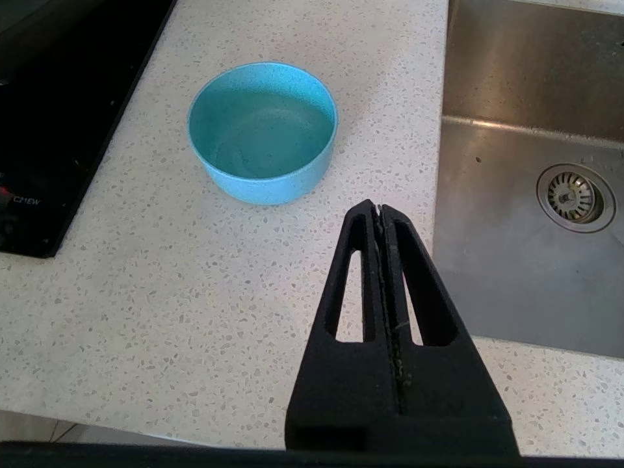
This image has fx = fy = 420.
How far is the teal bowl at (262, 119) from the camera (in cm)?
36.0
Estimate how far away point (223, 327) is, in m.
0.32
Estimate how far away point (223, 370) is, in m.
0.31
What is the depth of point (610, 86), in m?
0.51
